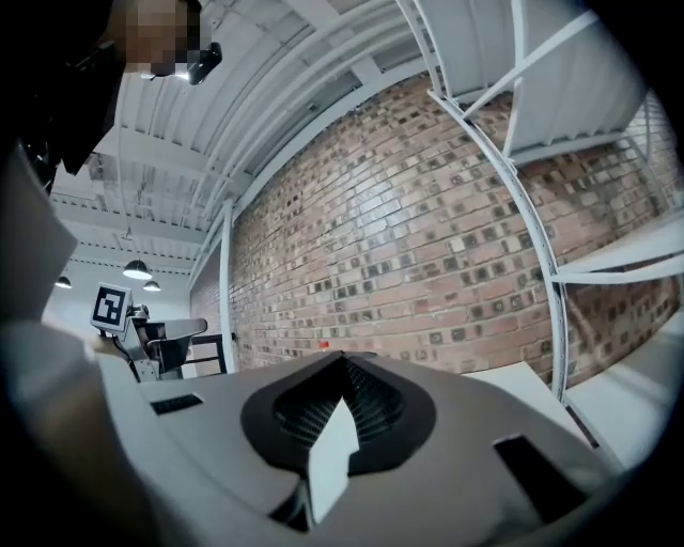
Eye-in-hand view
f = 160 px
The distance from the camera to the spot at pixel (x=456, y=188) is 50.8 cm.
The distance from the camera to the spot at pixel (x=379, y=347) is 62.8 cm.
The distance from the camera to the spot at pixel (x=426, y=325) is 53.6 cm.
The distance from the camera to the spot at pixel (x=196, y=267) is 315.6 cm.
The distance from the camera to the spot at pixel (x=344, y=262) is 77.4 cm.
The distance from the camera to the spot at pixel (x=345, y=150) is 84.9 cm.
